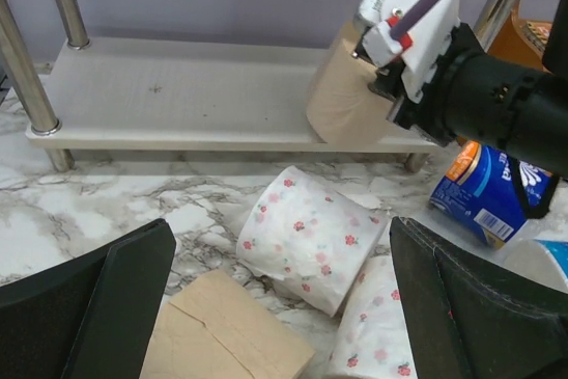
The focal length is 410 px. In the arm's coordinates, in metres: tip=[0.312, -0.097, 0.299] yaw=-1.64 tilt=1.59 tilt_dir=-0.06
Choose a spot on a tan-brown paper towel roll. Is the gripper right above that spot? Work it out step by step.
Tan-brown paper towel roll: pixel (221, 362)
Spot straight below the gripper: (255, 371)
Offset right in the picture ≈ -0.024 m
Offset up in the picture ≈ 0.004 m
Picture right, in the arm's axes = (cos(yaw), sin(yaw)) = (cos(-1.64), sin(-1.64)) = (-0.069, -0.998)
Picture up, in the arm's axes = (-sin(yaw), cos(yaw)) = (0.998, -0.069)
Move = offset right × picture right + offset up × picture up = -0.024 × (-0.069, -0.998) + 0.004 × (0.998, -0.069) = (0.006, 0.024) m
New position = tip + move = (0.312, -0.097) + (0.006, 0.024) = (0.318, -0.073) m
Distance to move = √(0.006² + 0.024²) = 0.025 m
Lined up (within 0.02 m)? 0.025 ≥ 0.02, so no
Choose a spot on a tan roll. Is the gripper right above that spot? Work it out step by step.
Tan roll: pixel (345, 113)
Spot straight below the gripper: (255, 371)
Offset right in the picture ≈ 0.075 m
Offset up in the picture ≈ 0.244 m
Picture right, in the arm's axes = (cos(yaw), sin(yaw)) = (cos(-1.64), sin(-1.64)) = (-0.069, -0.998)
Picture up, in the arm's axes = (-sin(yaw), cos(yaw)) = (0.998, -0.069)
Move = offset right × picture right + offset up × picture up = 0.075 × (-0.069, -0.998) + 0.244 × (0.998, -0.069) = (0.238, -0.092) m
New position = tip + move = (0.312, -0.097) + (0.238, -0.092) = (0.550, -0.189) m
Distance to move = √(0.238² + (-0.092)²) = 0.255 m
Lined up (within 0.02 m)? 0.255 ≥ 0.02, so no
